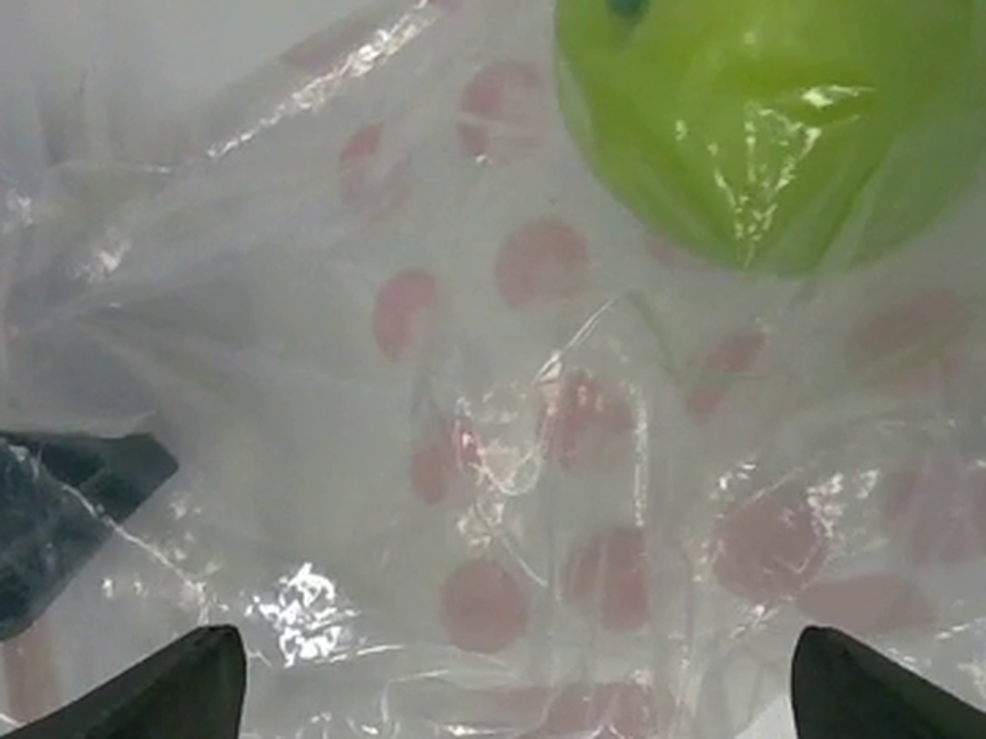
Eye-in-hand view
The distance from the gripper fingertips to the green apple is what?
around 11.5cm
